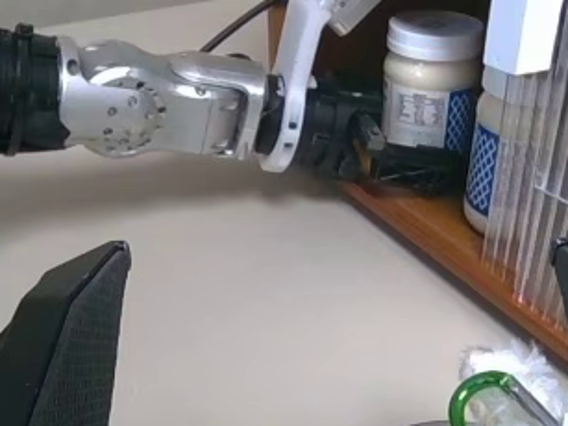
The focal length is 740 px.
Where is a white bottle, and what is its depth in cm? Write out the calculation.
Pixel: (433, 62)
Edges: (424, 145), (438, 11)
Apparent size = √((438 - 424)² + (145 - 11)²) = 135 px
Real size ≈ 7.1 cm
Distance = focal length × real size / apparent size = 740 × 7.1 / 135 = 38.9 cm
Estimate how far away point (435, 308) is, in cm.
37.0
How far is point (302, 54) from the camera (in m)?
0.39
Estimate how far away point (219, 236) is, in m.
0.43
